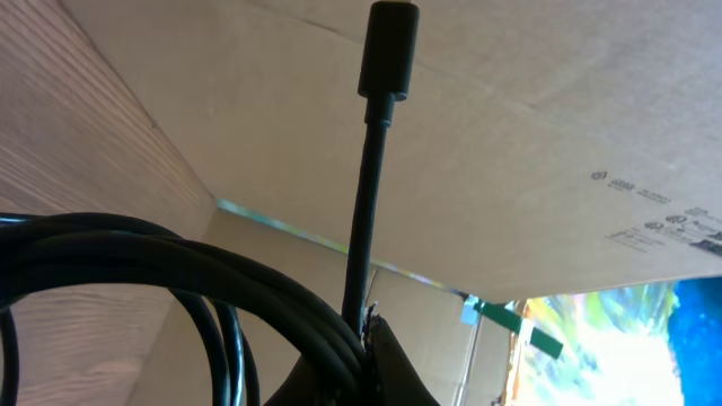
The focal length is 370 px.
Judging from the image, how far is the spot at (121, 320) from the spot at (537, 102) in millimeters?
732 millimetres
how far between the spot at (475, 370) and the spot at (615, 38)
Measure in millimeters.
909 millimetres
Q: distance between the spot at (531, 158) and the spot at (520, 264) in millimeters?
323 millimetres
Estimate the extra distance from the camera to the spot at (531, 158) compared with the spot at (615, 38). Measure in millimeters.
130 millimetres
